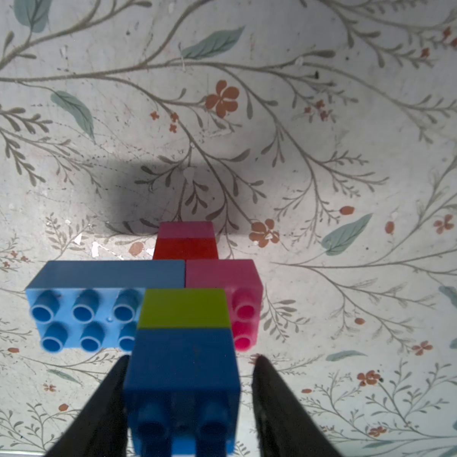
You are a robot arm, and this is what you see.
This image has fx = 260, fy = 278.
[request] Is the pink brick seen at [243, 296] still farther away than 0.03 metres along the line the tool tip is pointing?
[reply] No.
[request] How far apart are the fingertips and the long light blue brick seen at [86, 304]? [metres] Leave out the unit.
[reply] 0.049
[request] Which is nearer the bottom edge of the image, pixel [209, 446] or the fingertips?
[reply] Pixel [209, 446].
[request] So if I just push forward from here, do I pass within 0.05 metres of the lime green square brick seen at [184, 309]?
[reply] Yes.
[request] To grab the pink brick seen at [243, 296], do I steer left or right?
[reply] right
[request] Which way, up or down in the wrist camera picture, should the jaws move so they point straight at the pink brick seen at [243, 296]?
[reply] up
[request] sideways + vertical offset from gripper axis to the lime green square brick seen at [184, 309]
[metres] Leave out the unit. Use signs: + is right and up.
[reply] -0.005, 0.022
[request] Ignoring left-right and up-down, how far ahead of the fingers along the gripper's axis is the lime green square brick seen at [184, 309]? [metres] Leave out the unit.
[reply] 0.006
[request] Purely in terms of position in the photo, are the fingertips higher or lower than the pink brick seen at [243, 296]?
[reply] Lower.
